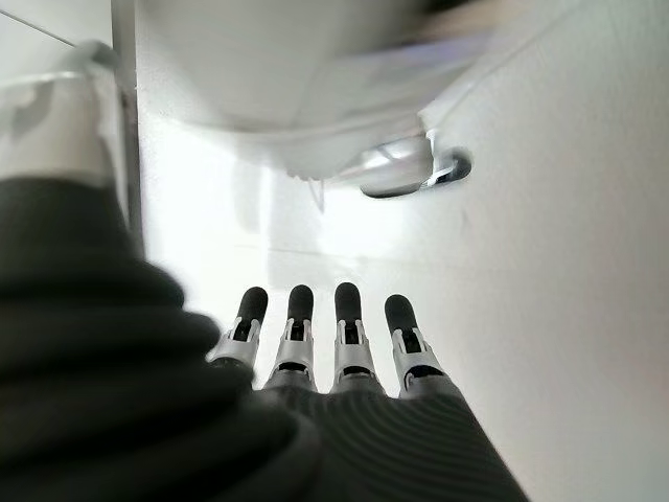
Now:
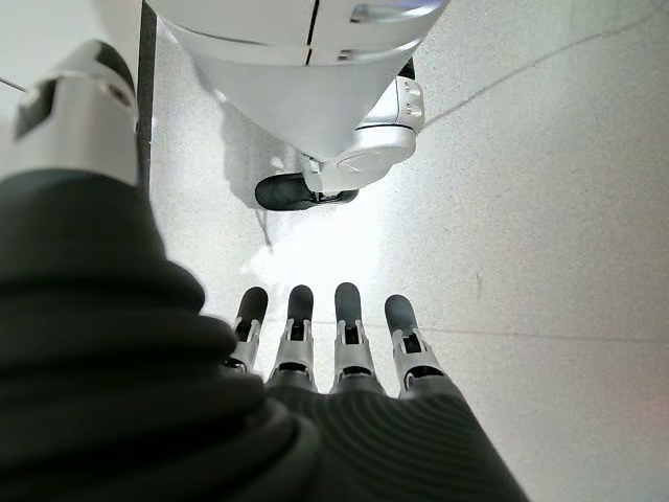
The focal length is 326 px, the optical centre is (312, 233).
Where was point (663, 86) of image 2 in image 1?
out of view
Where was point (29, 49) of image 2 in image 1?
out of view
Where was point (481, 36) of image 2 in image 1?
out of view
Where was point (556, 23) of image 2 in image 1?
out of view
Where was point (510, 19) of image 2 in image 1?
out of view
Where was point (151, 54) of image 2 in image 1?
out of view
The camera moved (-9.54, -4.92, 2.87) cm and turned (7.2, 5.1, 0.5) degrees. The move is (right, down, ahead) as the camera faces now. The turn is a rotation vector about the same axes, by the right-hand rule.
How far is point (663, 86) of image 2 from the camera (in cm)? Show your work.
Same point in image 1: out of view, so can't triangulate
Estimated depth: about 71.8 cm
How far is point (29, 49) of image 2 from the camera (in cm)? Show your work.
Same point in image 1: out of view, so can't triangulate
Estimated depth: about 31.6 cm
